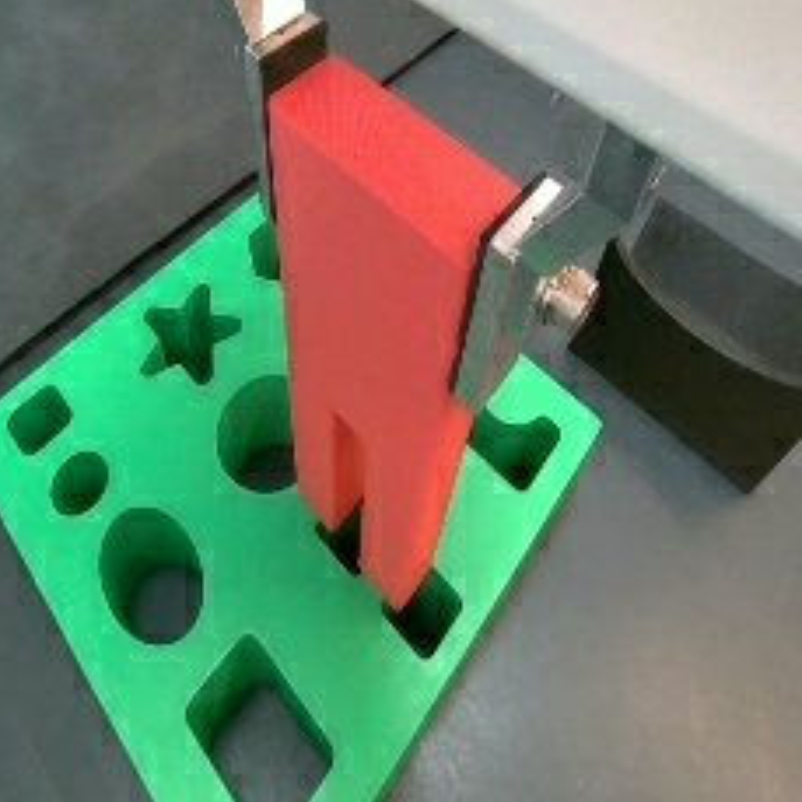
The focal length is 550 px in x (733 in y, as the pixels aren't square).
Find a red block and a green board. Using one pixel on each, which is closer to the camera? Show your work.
Red block: at (383, 215), depth ~ 12.2 cm
Green board: at (124, 460), depth ~ 26.5 cm
Compare the depths: 12.2 < 26.5
Closer to the camera: red block
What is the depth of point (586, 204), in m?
0.094
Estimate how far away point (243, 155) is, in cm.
43.5
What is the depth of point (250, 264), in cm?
32.7
